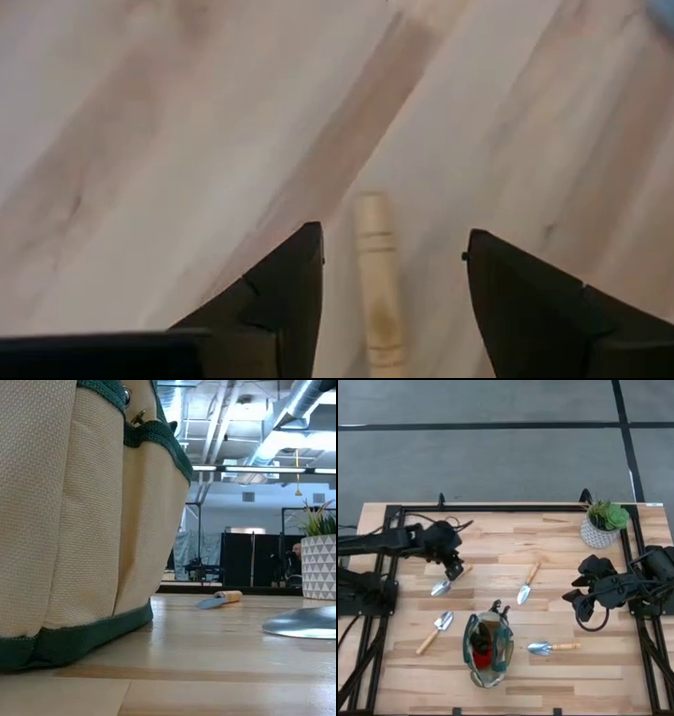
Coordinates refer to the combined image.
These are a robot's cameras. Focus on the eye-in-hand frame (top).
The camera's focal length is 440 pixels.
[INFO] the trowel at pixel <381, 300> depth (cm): 19.6
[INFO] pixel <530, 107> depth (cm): 22.7
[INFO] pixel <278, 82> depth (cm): 22.5
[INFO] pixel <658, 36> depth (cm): 23.6
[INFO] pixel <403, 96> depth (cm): 22.6
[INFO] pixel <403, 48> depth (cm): 23.0
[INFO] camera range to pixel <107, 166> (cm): 21.6
